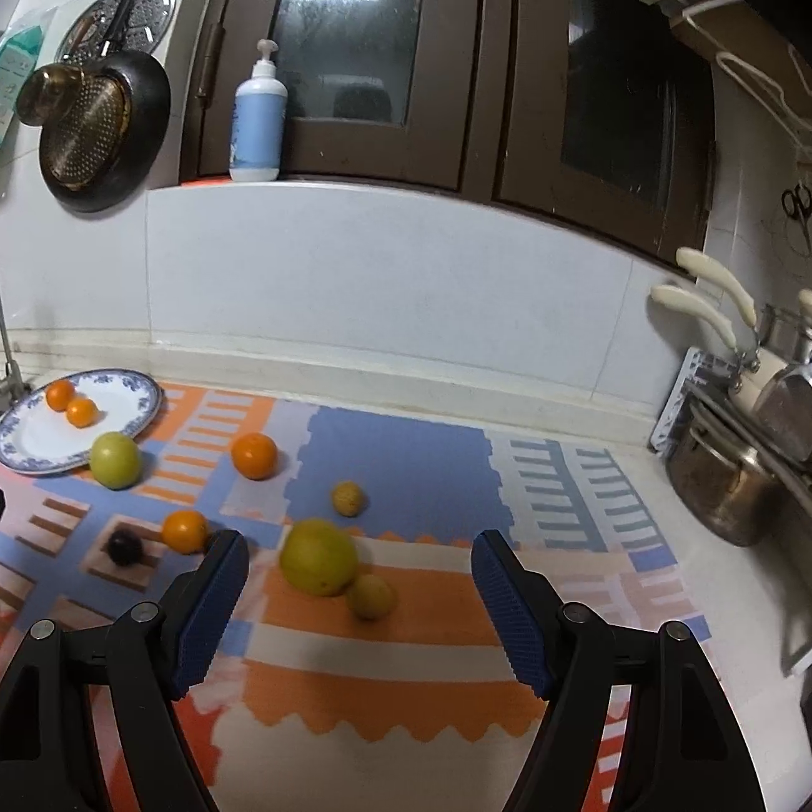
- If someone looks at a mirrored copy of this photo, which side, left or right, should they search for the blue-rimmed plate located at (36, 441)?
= right
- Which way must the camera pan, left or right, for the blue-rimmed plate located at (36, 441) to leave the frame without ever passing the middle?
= right
